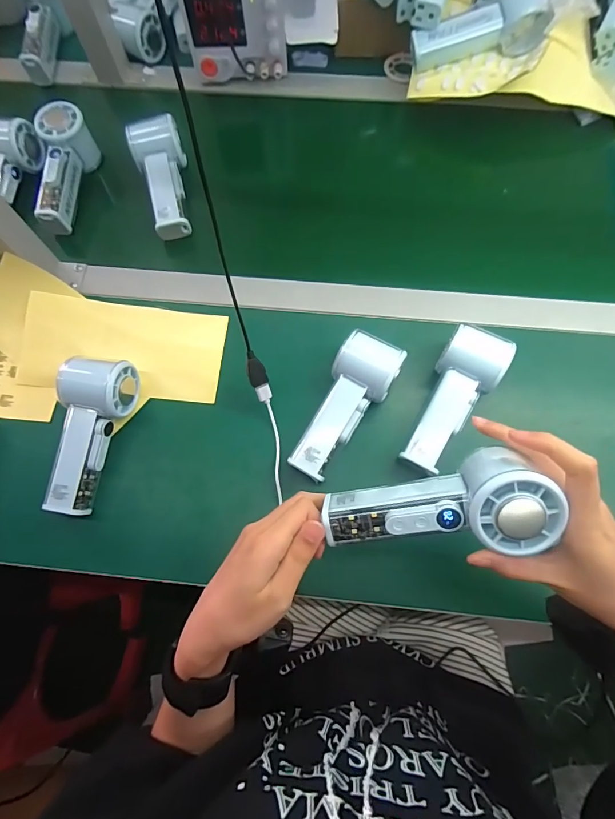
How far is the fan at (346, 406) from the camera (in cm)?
40.2
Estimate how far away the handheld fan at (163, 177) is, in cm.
49.9
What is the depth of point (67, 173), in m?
0.484
